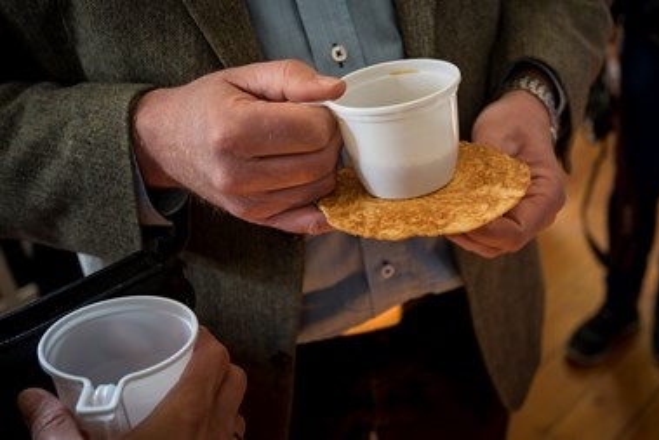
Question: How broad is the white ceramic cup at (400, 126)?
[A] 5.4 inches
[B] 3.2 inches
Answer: B

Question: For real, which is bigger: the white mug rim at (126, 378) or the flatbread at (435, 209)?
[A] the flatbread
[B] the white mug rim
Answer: A

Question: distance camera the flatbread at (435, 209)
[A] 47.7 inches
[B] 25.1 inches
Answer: B

